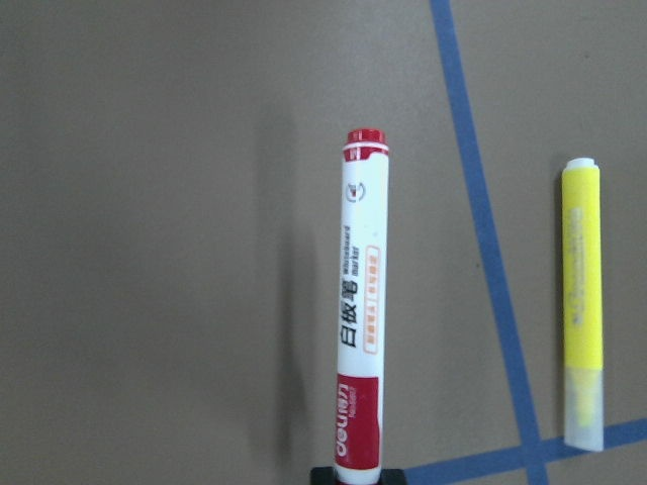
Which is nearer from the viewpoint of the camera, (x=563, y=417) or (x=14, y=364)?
(x=14, y=364)

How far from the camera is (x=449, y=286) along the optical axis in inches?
8.20

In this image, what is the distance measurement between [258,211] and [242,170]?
19 millimetres

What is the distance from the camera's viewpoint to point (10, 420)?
18.1 cm

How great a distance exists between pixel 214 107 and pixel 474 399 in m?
0.170

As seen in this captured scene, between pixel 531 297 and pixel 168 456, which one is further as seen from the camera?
pixel 531 297

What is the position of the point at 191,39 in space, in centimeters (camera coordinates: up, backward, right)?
(9.0, -20.6, -5.8)

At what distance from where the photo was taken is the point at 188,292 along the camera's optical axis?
0.194m

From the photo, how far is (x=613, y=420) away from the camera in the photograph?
0.211 meters

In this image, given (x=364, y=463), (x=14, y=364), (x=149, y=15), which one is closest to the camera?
(x=364, y=463)

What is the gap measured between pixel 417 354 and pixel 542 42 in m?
0.161

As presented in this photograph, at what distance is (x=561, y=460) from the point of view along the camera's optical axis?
0.676 feet

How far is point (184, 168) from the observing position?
0.199 m

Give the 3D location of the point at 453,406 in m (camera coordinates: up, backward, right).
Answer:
(-0.070, -0.203, 0.056)

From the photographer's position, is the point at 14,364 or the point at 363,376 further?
the point at 14,364

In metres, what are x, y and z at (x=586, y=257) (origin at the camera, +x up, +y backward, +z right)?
(-0.005, -0.203, 0.114)

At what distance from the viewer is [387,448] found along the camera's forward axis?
0.648 feet

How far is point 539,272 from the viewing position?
21.4 cm

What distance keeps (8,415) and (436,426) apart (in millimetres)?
172

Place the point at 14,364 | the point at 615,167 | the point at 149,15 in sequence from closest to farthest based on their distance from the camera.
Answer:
1. the point at 14,364
2. the point at 149,15
3. the point at 615,167

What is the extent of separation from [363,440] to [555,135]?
17.0cm

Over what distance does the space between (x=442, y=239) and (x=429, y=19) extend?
105 mm

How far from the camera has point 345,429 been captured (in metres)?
0.137
